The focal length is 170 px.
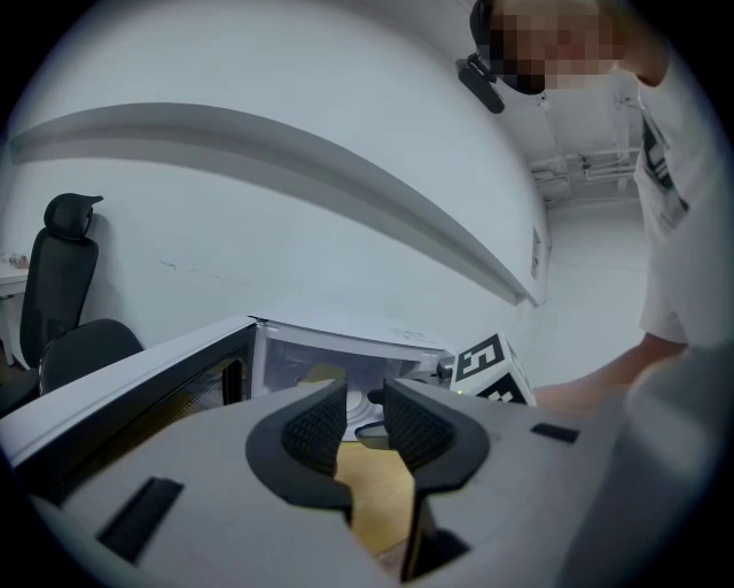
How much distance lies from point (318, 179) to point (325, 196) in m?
0.08

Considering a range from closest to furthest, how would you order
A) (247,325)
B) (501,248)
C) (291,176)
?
(247,325) → (291,176) → (501,248)

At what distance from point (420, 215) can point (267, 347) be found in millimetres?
845

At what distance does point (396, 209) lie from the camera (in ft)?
2.56

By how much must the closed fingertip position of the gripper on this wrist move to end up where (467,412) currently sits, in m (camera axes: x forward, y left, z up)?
(-0.057, -0.031, 0.007)

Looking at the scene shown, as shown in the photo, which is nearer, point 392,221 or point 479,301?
point 392,221

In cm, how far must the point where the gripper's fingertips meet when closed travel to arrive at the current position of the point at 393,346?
19.7

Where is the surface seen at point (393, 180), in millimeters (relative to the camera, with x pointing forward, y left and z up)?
(590, -104, 430)

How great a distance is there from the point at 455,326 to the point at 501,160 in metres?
1.46

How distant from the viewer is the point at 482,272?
1.20 m

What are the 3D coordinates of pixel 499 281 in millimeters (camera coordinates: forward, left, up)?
(1368, -1226, 104)

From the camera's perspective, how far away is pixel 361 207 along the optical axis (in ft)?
2.30

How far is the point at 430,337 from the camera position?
0.41m

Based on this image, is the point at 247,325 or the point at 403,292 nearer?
the point at 247,325

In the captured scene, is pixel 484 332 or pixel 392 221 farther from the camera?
pixel 484 332

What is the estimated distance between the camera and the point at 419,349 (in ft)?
1.03

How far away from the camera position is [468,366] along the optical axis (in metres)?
0.15

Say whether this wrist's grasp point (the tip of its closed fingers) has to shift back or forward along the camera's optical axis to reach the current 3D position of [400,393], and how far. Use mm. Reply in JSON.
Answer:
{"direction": "back", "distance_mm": 19}

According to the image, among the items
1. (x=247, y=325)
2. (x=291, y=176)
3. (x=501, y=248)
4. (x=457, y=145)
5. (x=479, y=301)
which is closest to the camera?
(x=247, y=325)

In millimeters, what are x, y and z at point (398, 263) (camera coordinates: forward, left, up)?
(819, -154, 143)

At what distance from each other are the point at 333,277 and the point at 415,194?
1.579 feet

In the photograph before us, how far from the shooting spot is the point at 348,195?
66.7cm

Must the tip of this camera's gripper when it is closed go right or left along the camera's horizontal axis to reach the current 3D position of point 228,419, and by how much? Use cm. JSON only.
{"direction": "left", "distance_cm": 6.6}

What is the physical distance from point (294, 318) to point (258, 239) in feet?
1.41

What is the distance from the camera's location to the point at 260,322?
0.24 meters

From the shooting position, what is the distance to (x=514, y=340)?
1686 mm

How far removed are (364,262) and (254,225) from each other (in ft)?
1.48
